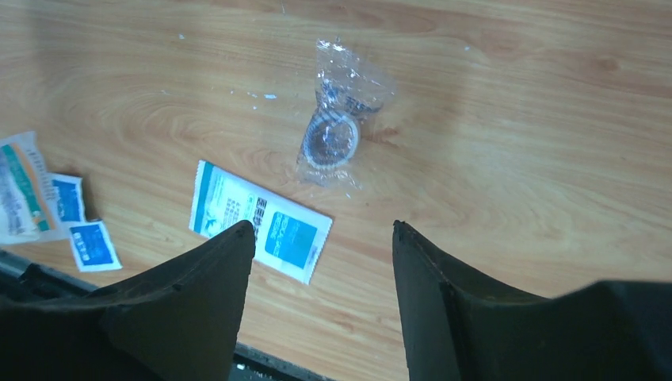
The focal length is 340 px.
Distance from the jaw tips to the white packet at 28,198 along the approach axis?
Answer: Roughly 4.1 in ahead of the tips.
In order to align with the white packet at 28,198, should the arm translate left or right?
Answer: Going by the photo, left.
